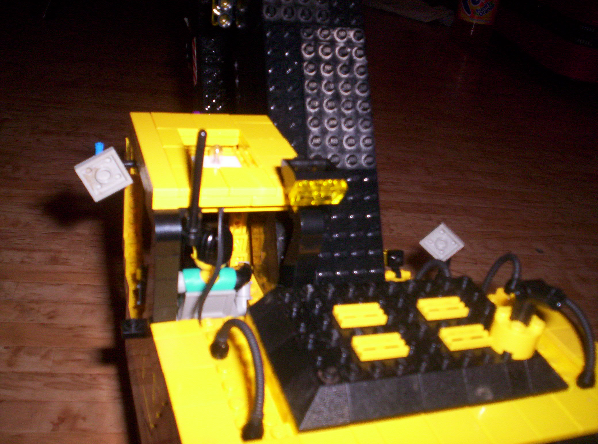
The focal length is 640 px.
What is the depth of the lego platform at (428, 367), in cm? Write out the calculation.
Edges: (284, 395), (541, 356)
True span ~ 8.8 cm
Span in the image = sqrt((541 - 284)**2 + (395 - 356)**2) = 260 px
Distance = focal length * true span / span in the image = 640 * 8.8 / 260 = 21.7 cm
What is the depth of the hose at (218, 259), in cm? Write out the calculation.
Edges: (223, 214), (199, 324)
True span ~ 3.7 cm
Span in the image = sqrt((223 - 199)**2 + (324 - 214)**2) = 113 px
Distance = focal length * true span / span in the image = 640 * 3.7 / 113 = 21.0 cm
